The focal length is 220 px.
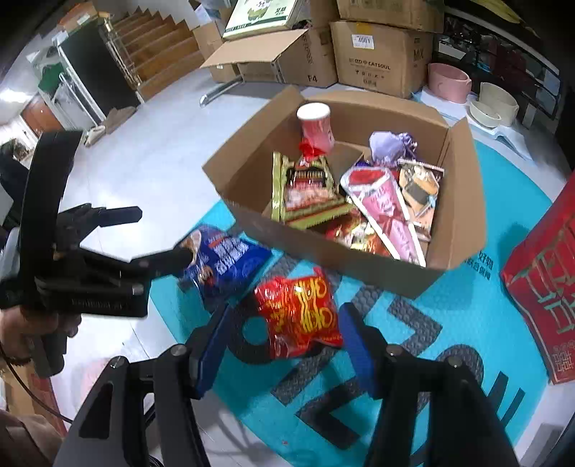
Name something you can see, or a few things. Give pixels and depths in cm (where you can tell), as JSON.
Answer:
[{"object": "blue snack packet", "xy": [223, 260], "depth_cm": 25.8}, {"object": "red snack packet", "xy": [298, 312], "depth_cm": 21.1}, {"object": "purple pouch", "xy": [389, 145], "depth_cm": 25.9}, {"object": "red gift bag", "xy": [542, 298]}, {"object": "open cardboard box", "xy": [323, 251], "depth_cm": 20.9}]

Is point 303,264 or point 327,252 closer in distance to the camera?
point 327,252

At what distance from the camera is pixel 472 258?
0.211m

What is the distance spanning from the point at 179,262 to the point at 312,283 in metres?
0.128

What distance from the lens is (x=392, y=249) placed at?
0.223 metres

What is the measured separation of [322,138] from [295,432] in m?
0.381

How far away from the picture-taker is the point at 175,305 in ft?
0.907

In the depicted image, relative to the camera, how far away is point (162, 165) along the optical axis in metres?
0.486

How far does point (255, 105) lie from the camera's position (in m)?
0.522

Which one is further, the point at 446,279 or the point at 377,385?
the point at 446,279

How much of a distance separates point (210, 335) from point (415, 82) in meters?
0.681

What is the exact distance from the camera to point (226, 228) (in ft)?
1.045

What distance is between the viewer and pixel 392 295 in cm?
22.3

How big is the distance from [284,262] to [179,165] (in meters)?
0.382

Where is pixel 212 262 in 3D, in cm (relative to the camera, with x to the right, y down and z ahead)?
(-8.5, 1.6, 24.8)

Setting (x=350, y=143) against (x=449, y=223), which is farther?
(x=350, y=143)

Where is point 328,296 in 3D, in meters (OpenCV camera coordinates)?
(0.043, 0.048, 0.214)

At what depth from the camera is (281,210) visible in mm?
215
